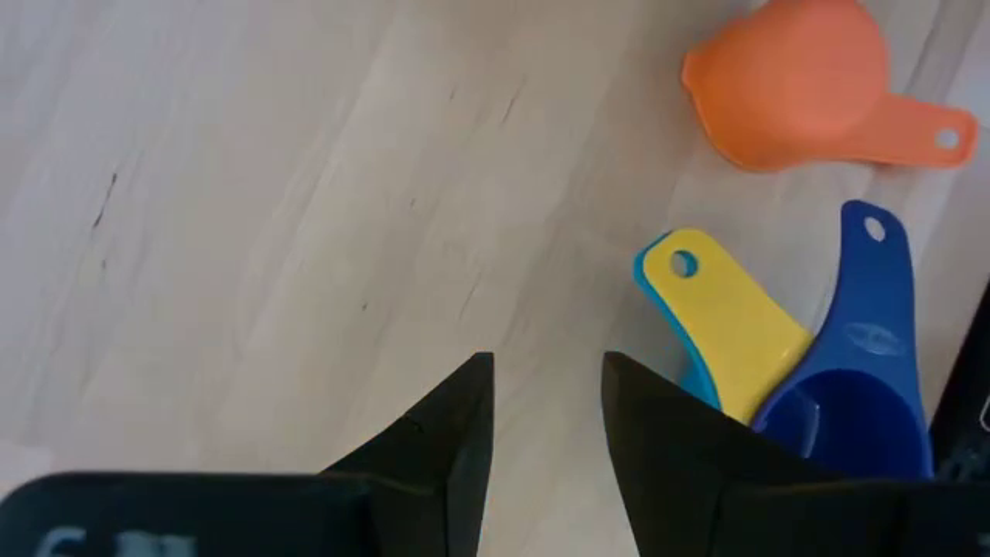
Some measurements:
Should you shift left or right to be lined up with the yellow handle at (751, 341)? Right
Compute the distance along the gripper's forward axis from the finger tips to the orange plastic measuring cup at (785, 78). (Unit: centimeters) 11.2 cm
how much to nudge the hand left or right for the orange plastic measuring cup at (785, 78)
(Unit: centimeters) 10.0 cm to the right
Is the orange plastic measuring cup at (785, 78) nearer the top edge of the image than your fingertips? Yes
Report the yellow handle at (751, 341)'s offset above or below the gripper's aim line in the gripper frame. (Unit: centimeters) 2.2 cm down
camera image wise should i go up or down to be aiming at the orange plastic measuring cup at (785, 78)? Up
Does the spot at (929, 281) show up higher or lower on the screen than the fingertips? Higher
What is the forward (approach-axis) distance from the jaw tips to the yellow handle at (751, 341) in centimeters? 5.9 cm
